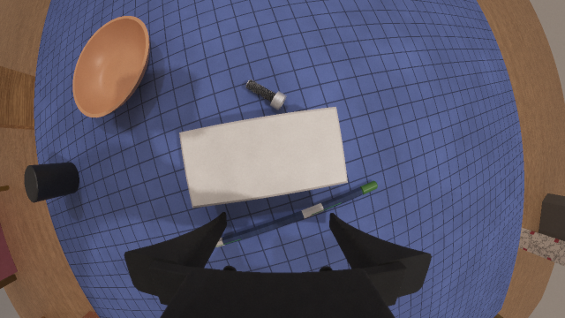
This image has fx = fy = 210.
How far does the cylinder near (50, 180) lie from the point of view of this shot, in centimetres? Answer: 10.7
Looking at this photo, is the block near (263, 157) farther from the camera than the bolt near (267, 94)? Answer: no
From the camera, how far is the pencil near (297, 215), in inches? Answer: 6.1
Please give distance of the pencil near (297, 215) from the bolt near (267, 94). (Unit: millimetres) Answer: 91
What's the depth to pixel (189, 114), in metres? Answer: 0.153
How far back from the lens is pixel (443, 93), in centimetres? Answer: 16.6
